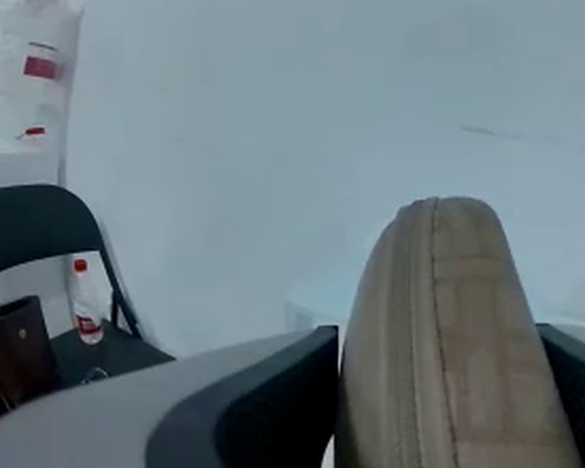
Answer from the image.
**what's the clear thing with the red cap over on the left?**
it's a plastic bottle.

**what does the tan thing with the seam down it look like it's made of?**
it looks like it's made of fabric.

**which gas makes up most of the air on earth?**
nitrogen makes up most of earth's air.

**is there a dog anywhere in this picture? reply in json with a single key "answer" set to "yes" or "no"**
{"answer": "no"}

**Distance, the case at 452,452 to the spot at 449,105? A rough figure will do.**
0.53 m

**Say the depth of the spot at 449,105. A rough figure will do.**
0.46 m

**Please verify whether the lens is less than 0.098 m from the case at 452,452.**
yes

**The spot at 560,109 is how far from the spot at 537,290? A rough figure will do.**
0.33 m

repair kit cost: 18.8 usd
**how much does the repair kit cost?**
the repair kit costs 18.8 usd.

